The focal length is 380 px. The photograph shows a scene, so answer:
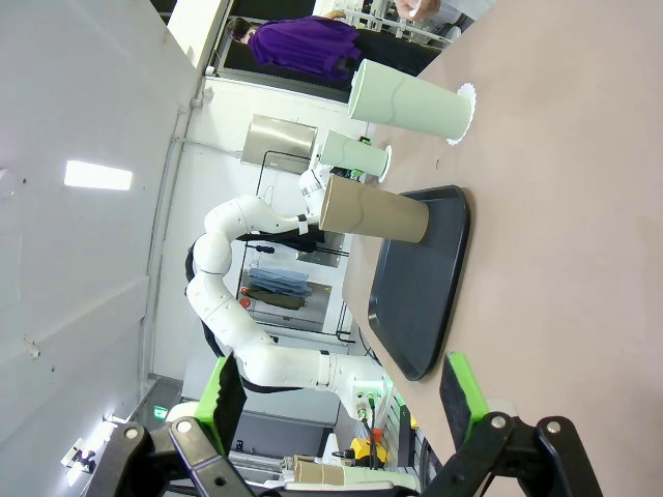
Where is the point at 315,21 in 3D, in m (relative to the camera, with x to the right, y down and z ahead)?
(-0.137, -1.455, 1.982)

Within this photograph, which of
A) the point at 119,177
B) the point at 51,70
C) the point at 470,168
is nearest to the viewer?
the point at 470,168

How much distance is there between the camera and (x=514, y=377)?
290 millimetres

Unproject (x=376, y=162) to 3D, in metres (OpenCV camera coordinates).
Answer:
(0.095, -0.239, 0.902)

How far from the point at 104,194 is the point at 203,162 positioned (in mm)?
1719

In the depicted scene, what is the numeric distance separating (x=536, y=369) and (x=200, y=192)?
14.255 feet

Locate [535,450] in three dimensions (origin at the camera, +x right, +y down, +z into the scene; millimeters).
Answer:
(53, 51, 82)

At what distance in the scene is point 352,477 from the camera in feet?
2.182

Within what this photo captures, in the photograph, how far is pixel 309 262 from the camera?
4340 mm

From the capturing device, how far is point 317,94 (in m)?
4.251

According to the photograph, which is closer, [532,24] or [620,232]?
[620,232]

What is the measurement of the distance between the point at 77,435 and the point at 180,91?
11.663 ft

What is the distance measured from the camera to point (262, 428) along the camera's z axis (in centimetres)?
453.0

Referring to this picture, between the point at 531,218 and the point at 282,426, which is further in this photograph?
the point at 282,426

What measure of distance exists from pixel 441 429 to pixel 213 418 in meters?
0.361

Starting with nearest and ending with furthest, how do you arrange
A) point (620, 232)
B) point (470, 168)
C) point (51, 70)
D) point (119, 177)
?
1. point (620, 232)
2. point (470, 168)
3. point (51, 70)
4. point (119, 177)

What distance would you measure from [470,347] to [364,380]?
638mm

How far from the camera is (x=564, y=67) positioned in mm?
272

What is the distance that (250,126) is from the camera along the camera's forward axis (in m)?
4.162

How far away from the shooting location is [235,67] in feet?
13.574

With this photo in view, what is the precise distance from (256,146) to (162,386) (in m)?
3.190

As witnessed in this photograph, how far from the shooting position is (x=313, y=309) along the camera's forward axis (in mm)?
4386
